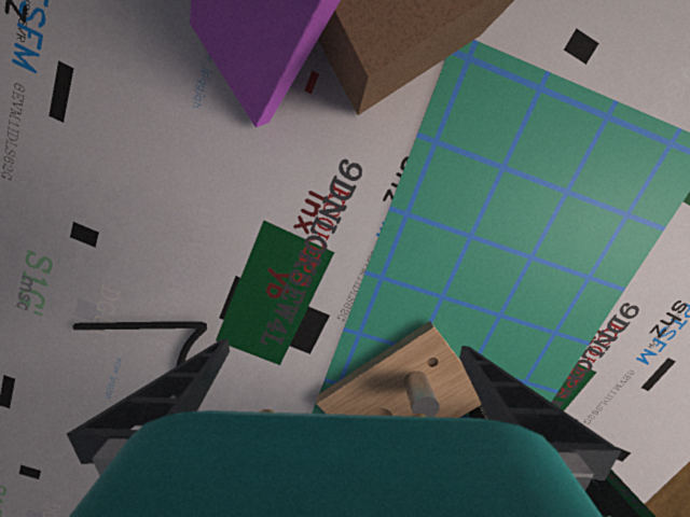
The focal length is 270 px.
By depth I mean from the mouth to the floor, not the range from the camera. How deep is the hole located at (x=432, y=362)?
0.4 centimetres.
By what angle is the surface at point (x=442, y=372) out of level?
0°.
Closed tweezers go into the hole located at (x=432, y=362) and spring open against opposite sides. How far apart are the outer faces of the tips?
1.0 centimetres.
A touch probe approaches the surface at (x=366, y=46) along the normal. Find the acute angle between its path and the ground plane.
90°.
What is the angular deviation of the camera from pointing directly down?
16°.
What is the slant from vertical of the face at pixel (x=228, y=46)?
36°.
